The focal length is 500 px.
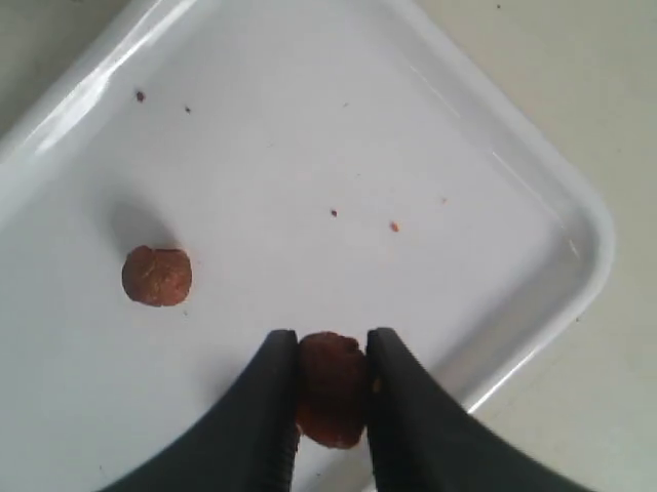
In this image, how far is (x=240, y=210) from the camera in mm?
196

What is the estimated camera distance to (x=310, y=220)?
0.196 m

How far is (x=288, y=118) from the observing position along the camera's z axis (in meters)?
0.194

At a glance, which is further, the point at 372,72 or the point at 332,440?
the point at 372,72

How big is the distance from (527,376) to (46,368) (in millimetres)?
189

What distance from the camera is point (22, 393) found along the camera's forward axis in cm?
20.1

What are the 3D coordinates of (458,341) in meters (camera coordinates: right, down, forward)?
(0.052, 0.045, 0.198)

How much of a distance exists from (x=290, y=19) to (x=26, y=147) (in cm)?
11.0

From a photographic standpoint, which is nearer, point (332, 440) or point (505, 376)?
point (332, 440)

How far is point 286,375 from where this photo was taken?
95 millimetres

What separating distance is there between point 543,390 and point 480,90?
0.119 m

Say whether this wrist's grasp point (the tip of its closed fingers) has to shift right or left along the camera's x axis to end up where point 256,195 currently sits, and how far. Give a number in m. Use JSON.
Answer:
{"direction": "left", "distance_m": 0.029}

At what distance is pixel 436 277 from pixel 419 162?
45 mm

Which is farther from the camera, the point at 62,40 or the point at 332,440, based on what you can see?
the point at 62,40

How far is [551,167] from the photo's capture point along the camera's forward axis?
0.190 meters

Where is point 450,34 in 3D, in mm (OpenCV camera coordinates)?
(47, -73, 193)

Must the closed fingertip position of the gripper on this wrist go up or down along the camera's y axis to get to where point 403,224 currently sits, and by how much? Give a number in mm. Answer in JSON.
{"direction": "up", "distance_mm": 34}

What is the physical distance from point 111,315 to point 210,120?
8.5 centimetres

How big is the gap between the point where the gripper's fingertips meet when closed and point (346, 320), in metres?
0.079

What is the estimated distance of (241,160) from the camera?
19.5 cm

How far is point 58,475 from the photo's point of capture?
0.203 metres

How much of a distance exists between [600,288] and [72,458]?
0.715 feet

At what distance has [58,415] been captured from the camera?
7.93 inches

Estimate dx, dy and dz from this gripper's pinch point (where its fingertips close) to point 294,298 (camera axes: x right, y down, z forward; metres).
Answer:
(-0.014, -0.005, 0.078)

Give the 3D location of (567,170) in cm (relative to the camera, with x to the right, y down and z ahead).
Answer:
(9.0, -2.1, 19.1)
